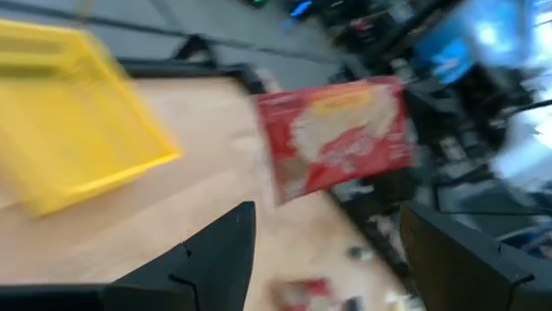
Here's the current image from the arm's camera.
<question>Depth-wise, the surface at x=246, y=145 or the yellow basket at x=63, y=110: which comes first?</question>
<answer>The yellow basket at x=63, y=110</answer>
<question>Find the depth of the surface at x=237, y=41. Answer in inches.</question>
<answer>129.0in</answer>
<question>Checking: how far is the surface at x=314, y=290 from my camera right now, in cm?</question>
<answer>40.5cm</answer>
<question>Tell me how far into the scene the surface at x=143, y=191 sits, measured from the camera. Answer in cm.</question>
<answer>33.0cm</answer>
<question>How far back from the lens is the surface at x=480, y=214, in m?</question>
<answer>1.653m</answer>
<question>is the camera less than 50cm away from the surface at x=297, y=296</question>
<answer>Yes</answer>
